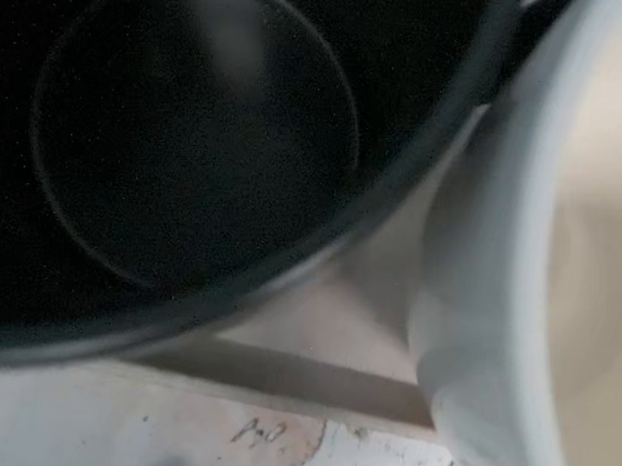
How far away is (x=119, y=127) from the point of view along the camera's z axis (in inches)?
5.46

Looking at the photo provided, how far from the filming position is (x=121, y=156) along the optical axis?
0.138 meters

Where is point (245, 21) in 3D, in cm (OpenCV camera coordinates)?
(-1.3, -4.4, 13.9)

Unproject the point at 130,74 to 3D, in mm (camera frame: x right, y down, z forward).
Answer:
(-37, -31, 139)

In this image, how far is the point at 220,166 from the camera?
0.138 meters

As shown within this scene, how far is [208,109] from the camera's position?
13.9cm

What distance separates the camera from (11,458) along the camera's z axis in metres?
0.141

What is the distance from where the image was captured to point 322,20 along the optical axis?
13.3cm

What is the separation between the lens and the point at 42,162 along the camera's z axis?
13.5cm

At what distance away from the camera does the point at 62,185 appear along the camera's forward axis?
13.6 centimetres

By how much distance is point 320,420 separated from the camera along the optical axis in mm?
141
